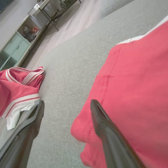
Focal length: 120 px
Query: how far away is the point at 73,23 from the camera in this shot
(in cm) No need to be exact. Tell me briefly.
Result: Roughly 182 cm.
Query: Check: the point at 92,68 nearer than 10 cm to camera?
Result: no
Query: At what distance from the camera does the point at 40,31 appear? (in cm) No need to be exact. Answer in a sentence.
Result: I'd estimate 240 cm.
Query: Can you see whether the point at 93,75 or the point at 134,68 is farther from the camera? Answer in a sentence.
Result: The point at 93,75 is the more distant one.
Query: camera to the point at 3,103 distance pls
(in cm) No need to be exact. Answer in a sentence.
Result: The point at 3,103 sits about 28 cm away.
